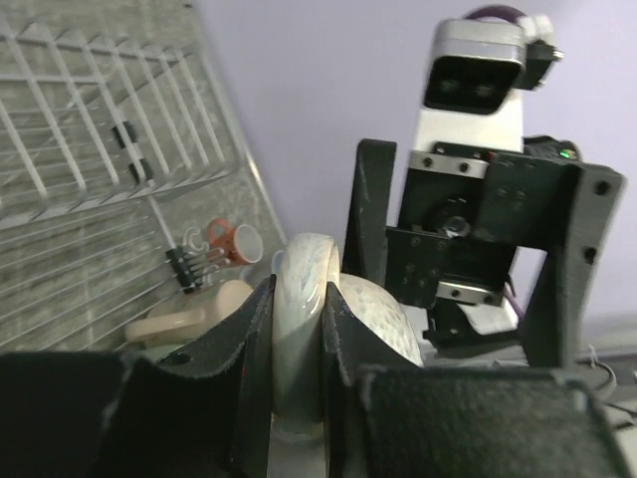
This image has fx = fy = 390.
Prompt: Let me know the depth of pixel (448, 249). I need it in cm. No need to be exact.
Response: ~22 cm

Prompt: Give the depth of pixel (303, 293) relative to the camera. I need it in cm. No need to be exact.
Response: ~12 cm

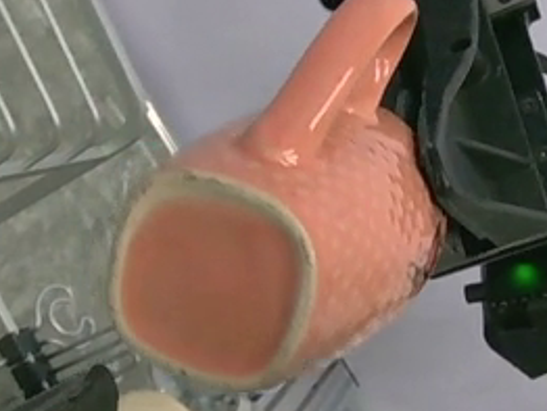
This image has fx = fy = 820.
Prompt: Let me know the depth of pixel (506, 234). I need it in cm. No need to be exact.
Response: ~25 cm

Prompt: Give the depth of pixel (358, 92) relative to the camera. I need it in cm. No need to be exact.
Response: ~18 cm

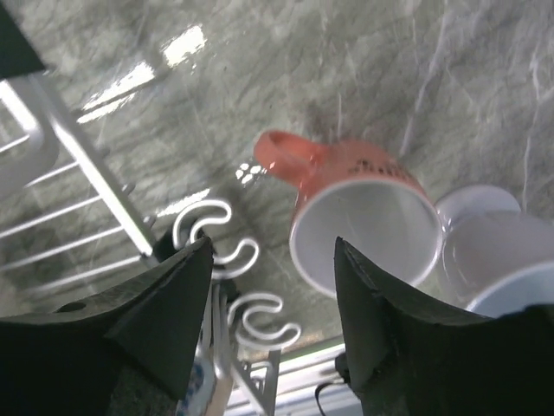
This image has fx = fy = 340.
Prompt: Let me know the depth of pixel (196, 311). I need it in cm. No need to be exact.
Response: ~12 cm

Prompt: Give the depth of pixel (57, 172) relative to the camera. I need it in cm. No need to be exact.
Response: ~25 cm

